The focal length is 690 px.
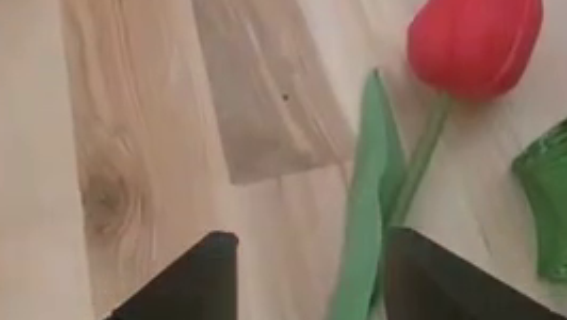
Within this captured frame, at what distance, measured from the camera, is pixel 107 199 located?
19.9 cm

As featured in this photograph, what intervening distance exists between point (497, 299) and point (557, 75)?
0.155 metres

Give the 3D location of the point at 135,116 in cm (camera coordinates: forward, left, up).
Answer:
(21.0, 4.6, 1.4)

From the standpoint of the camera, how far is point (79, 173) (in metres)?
0.202

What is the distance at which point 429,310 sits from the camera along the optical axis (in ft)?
0.285

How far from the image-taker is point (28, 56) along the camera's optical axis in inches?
8.59

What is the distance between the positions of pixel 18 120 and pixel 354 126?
0.340 ft

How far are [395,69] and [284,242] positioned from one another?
0.066 meters

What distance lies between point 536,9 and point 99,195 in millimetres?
134

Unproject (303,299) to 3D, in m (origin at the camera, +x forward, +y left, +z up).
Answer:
(0.188, -0.005, -0.037)

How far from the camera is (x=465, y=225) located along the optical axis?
0.647 feet

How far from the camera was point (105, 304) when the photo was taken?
187 mm

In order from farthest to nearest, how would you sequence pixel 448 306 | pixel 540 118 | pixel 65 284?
pixel 540 118 → pixel 65 284 → pixel 448 306

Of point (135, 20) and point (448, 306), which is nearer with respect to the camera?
point (448, 306)

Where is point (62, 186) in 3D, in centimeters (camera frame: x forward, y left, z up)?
(20.0, 6.5, -0.8)

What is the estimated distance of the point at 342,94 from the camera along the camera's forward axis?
214 millimetres

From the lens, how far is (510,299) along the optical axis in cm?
8.1

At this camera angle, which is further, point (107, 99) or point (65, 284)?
point (107, 99)

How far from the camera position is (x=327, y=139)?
207mm

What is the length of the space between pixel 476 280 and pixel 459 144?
12.5 centimetres

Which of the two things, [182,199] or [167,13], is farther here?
[167,13]

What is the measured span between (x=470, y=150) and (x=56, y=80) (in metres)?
0.129

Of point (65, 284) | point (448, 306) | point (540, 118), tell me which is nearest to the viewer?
point (448, 306)
